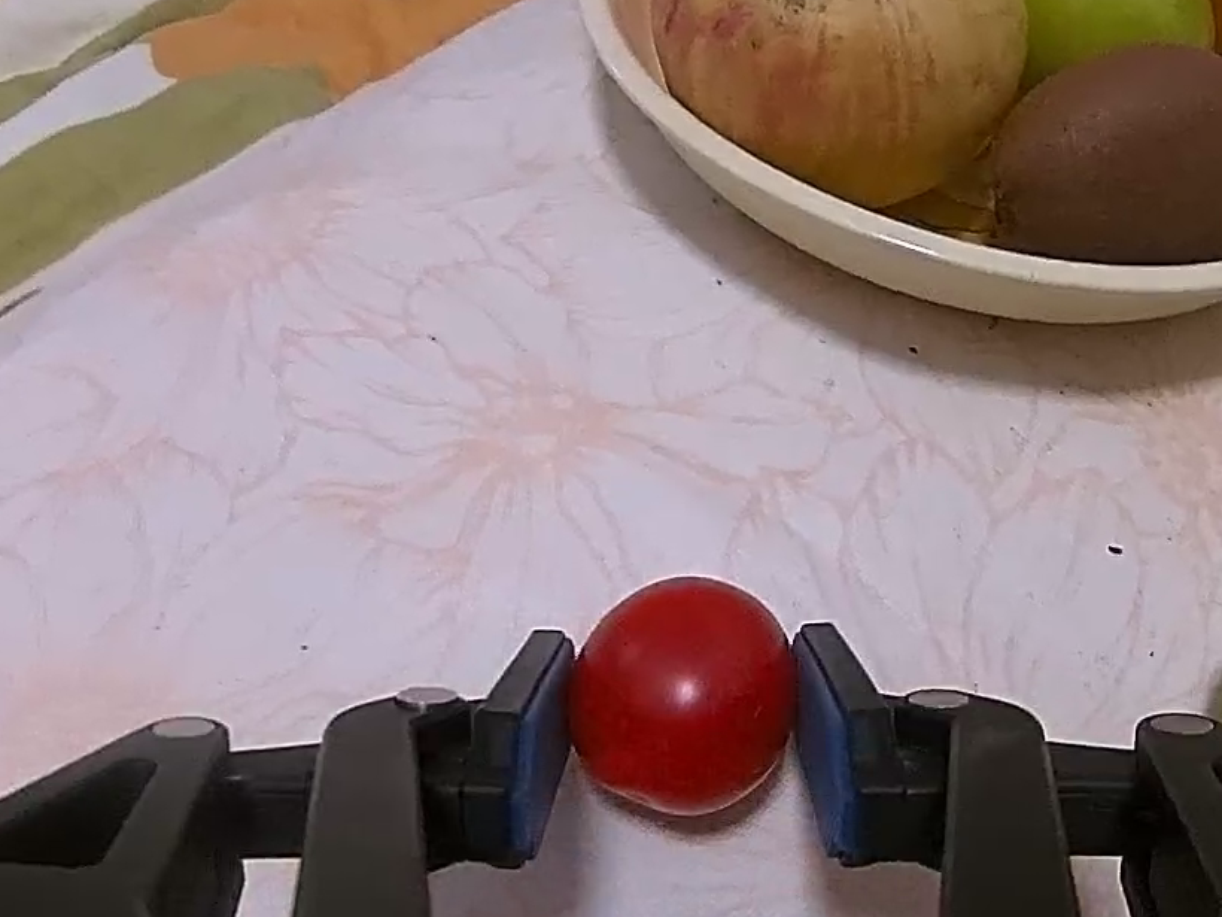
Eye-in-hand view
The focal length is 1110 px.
What's the actual width across the small red fruit at 686,685? -> About 3.0 cm across.
depth from camera for the pink patterned sheet at 453,369 -> The pink patterned sheet at 453,369 sits about 21.3 cm away.
Figure out whether the small red fruit at 686,685 or the large pale apple at 842,18 is nearer the camera. -> The closer one is the small red fruit.
